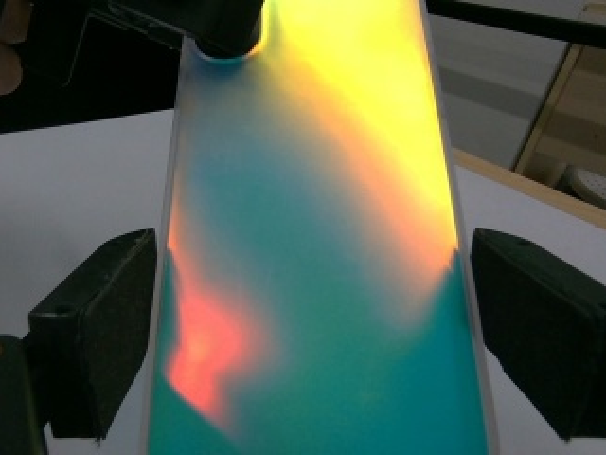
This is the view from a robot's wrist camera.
Operator: Which has more distance from the camera: point [44, 273] or the spot @ [303, 285]?
Robot: point [44, 273]
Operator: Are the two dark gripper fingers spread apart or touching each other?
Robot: The gripper is open, with its two fingers spread apart.
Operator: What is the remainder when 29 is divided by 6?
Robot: The remainder is 5.
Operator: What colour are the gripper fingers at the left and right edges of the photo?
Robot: Black or very dark grey
Operator: What's the camera's distance to point [474, 145]? No need to be exact.
Robot: roughly 1474 mm
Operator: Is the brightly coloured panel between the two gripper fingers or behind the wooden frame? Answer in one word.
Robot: Between
Operator: Compute the depth of point [428, 370] in camera coordinates. No need to be exact.
Robot: roughly 78 mm
Operator: Which has the lower depth value, point [516, 63] or point [249, 425]?
Robot: point [249, 425]
